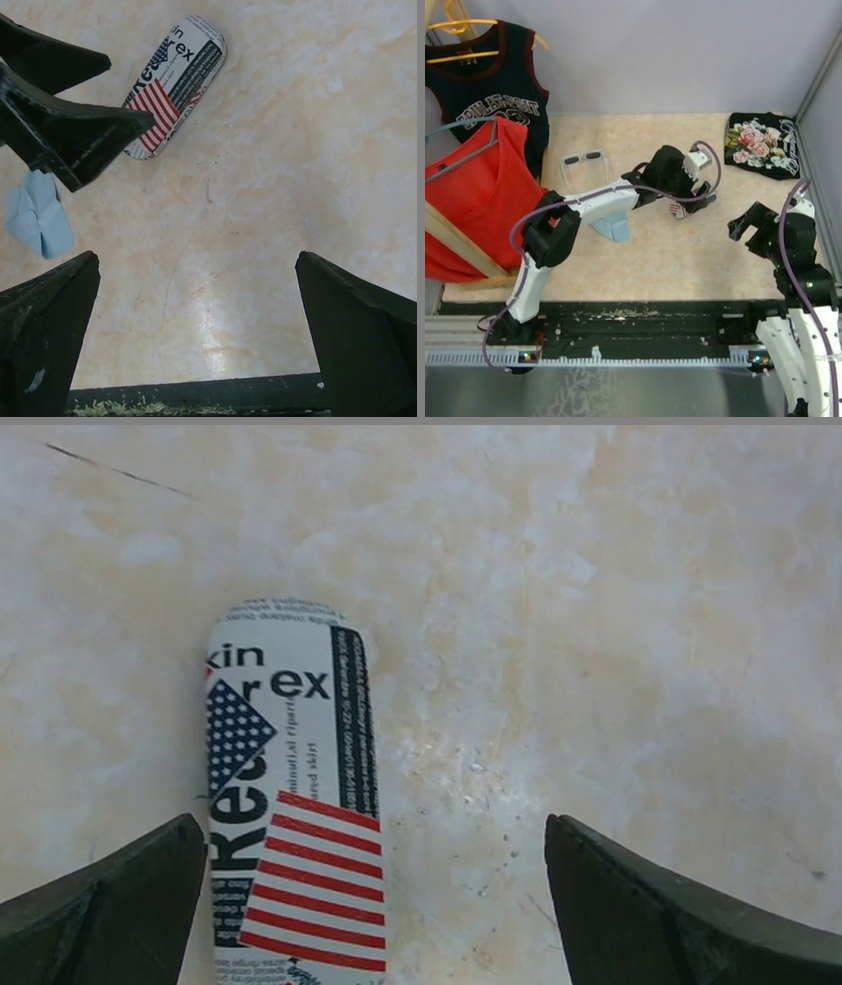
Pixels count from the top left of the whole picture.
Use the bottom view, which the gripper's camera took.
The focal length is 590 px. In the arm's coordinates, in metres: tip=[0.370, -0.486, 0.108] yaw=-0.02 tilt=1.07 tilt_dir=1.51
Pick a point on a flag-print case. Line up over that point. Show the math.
Flag-print case: at (291, 898)
Spot straight below the gripper: (365, 845)
Error right in the picture ≈ -0.024 m
Error up in the picture ≈ -0.018 m
Picture right, in the arm's axes = (cos(yaw), sin(yaw)) = (cos(-0.02), sin(-0.02)) = (1.000, -0.020)
Picture up, in the arm's axes = (-sin(yaw), cos(yaw)) = (0.020, 1.000)
Move = error right × picture right + error up × picture up = -0.024 × (1.000, -0.020) + (-0.018) × (0.020, 1.000) = (-0.024, -0.018) m
Goal = tip + move = (0.370, -0.486) + (-0.024, -0.018) = (0.346, -0.504) m
Distance to move = √((-0.024)² + (-0.018)²) = 0.030 m
Already lined up (within 0.02 m)? 0.030 ≥ 0.02, so no
